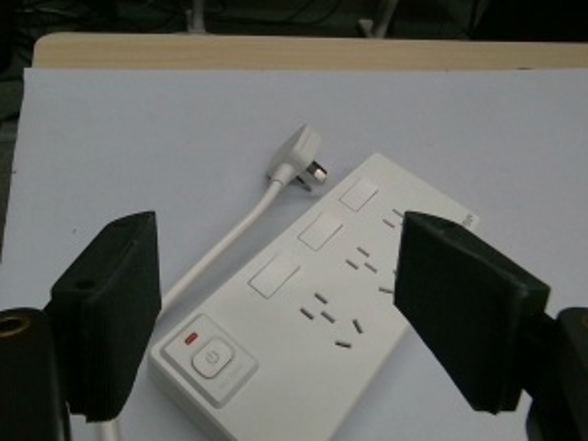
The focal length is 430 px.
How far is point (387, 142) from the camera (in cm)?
36.0
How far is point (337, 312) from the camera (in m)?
0.225
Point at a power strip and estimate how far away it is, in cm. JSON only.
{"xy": [268, 364], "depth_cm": 20.2}
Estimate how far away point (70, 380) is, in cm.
7.5
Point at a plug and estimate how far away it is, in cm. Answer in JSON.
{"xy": [294, 166], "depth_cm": 28.9}
